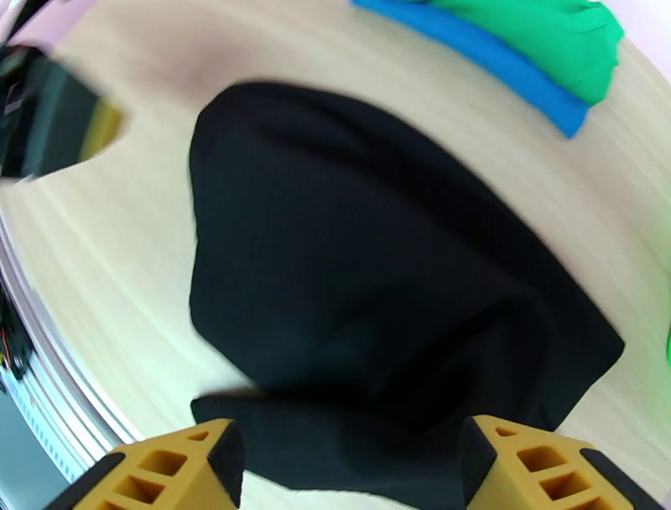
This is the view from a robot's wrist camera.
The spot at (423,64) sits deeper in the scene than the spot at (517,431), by 18.4 cm.
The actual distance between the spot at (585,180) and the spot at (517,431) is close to 26.1 cm.
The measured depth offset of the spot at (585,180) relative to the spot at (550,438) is 17.6 cm.
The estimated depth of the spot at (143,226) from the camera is 25.8 cm.
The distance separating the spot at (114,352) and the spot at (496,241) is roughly 32.7 cm.
